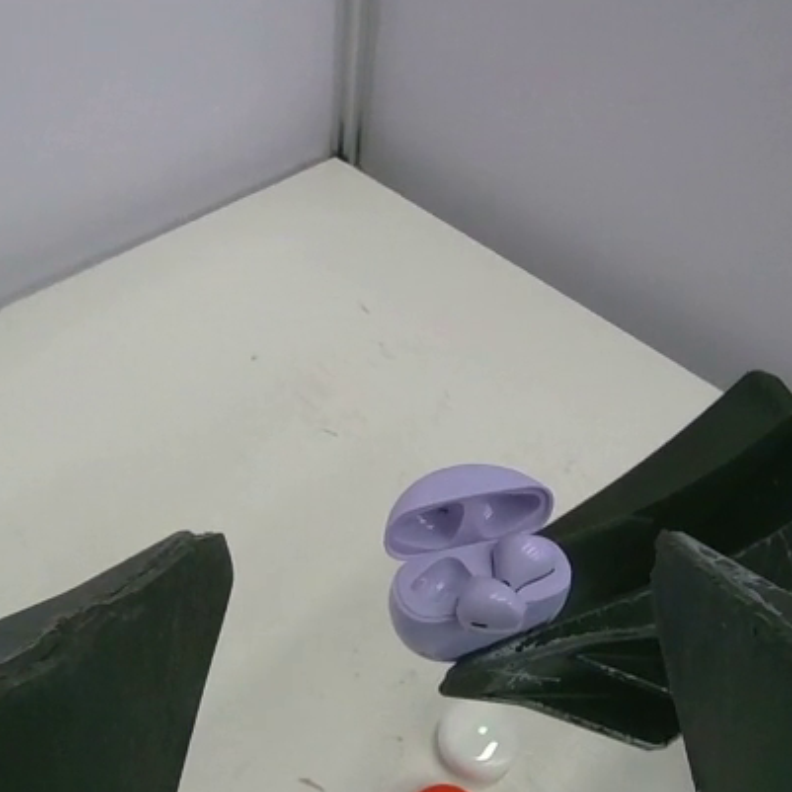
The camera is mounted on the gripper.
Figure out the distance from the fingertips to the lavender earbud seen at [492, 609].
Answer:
~50 mm
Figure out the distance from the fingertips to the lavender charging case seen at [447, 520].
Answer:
~55 mm
